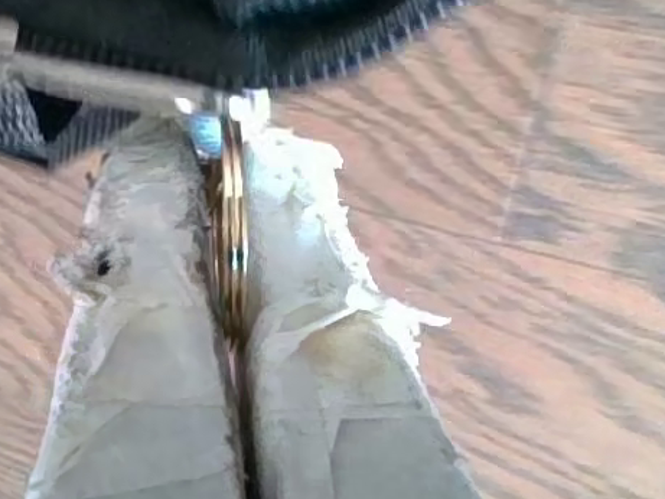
Depth check: which is nearer the camera, the surface at (x=139, y=77) or the surface at (x=456, y=134)? The surface at (x=139, y=77)
In this image, is the surface at (x=387, y=101) over 4.4 in away from the camera? Yes
how far away is the surface at (x=139, y=77) from the surface at (x=501, y=196)
Use inches. 6.9 in
which is nearer, the surface at (x=612, y=243) or the surface at (x=155, y=90) The surface at (x=155, y=90)
